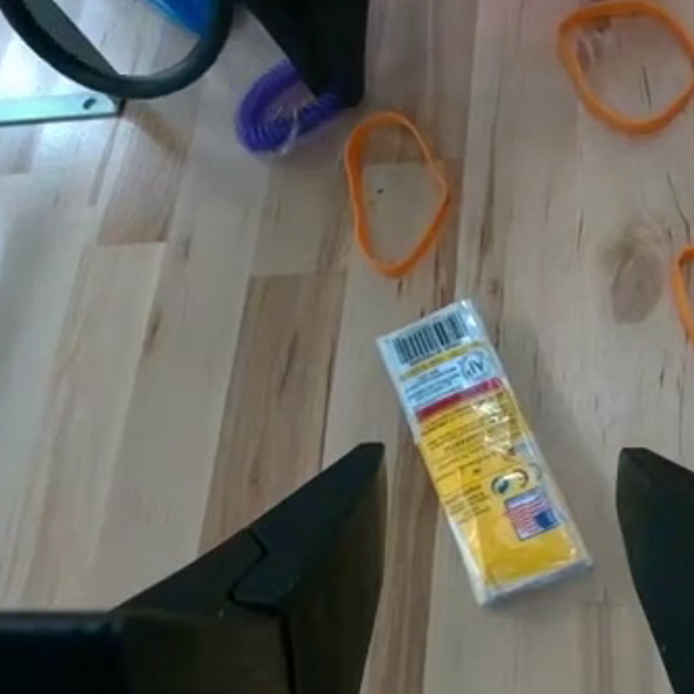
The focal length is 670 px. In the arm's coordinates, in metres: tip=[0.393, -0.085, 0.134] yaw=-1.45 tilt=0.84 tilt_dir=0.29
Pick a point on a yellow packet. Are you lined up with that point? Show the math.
Yellow packet: at (514, 531)
Where the gripper would land, going straight down: (538, 592)
Error right in the image: about -0.006 m
Error up in the image: about 0.017 m
Image right, in the arm's axes = (cos(yaw), sin(yaw)) = (cos(-1.45), sin(-1.45)) = (0.121, -0.993)
Image up, in the arm's axes = (-sin(yaw), cos(yaw)) = (0.993, 0.121)
Move = error right * image right + error up * image up = -0.006 * (0.121, -0.993) + 0.017 * (0.993, 0.121) = (0.016, 0.008) m
Goal = tip + move = (0.393, -0.085) + (0.016, 0.008) = (0.409, -0.077) m
Length of the move = sqrt(0.016^2 + 0.008^2) = 0.018 m
Lined up (within 0.02 m)? 0.018 < 0.02, so yes
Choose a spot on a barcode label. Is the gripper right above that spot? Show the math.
Barcode label: at (438, 334)
Where the gripper would land, going straight down: (538, 592)
Error right in the image: about -0.028 m
Error up in the image: about 0.084 m
Image right, in the arm's axes = (cos(yaw), sin(yaw)) = (cos(-1.45), sin(-1.45)) = (0.121, -0.993)
Image up, in the arm's axes = (-sin(yaw), cos(yaw)) = (0.993, 0.121)
Move = error right * image right + error up * image up = -0.028 * (0.121, -0.993) + 0.084 * (0.993, 0.121) = (0.080, 0.038) m
Goal = tip + move = (0.393, -0.085) + (0.080, 0.038) = (0.473, -0.047) m
Length of the move = sqrt(0.080^2 + 0.038^2) = 0.089 m
Lined up (within 0.02 m)? 0.089 >= 0.02, so no
